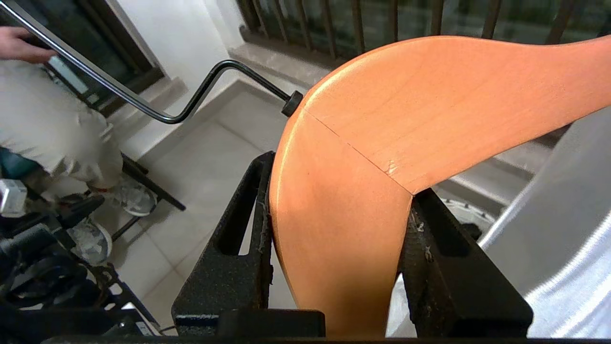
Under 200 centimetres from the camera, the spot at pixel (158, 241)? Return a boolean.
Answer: True
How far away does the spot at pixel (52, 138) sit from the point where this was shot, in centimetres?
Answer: About 75.2 centimetres.
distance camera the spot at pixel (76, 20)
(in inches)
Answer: About 48.4 inches.
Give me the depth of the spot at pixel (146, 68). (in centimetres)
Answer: About 145.4 centimetres.
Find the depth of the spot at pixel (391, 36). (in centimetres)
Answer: About 90.9 centimetres.
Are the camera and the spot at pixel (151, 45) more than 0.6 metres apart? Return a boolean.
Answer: True
